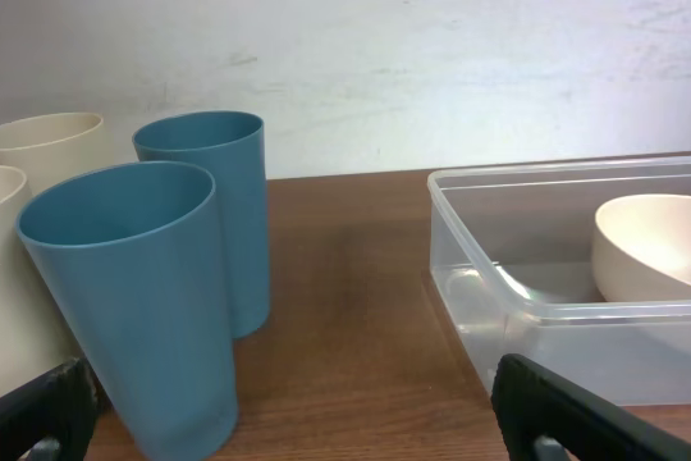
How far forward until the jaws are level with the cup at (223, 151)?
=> 192mm
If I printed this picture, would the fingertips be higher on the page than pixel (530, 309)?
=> no
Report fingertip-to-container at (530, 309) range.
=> 176mm
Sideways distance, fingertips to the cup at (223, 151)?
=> 49mm to the left
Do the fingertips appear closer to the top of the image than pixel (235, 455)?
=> yes
